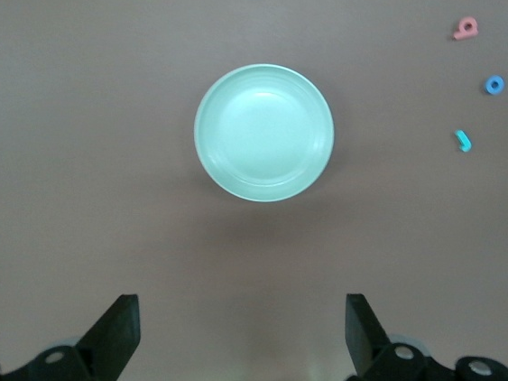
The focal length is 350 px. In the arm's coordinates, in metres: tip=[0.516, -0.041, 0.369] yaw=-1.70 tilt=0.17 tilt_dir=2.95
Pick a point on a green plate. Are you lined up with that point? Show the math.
Green plate: at (265, 133)
Spot straight below the gripper: (260, 146)
Error right in the image ≈ 0.007 m
Error up in the image ≈ 0.020 m
Image right, in the arm's axes = (cos(yaw), sin(yaw)) = (cos(-1.70), sin(-1.70)) = (-0.129, -0.992)
Image up, in the arm's axes = (-sin(yaw), cos(yaw)) = (0.992, -0.129)
Move = error right × image right + error up × image up = 0.007 × (-0.129, -0.992) + 0.020 × (0.992, -0.129) = (0.019, -0.010) m
New position = tip + move = (0.516, -0.041) + (0.019, -0.010) = (0.535, -0.051) m
Distance to move = √(0.019² + (-0.010)²) = 0.021 m
Lined up (within 0.02 m)? 0.021 ≥ 0.02, so no
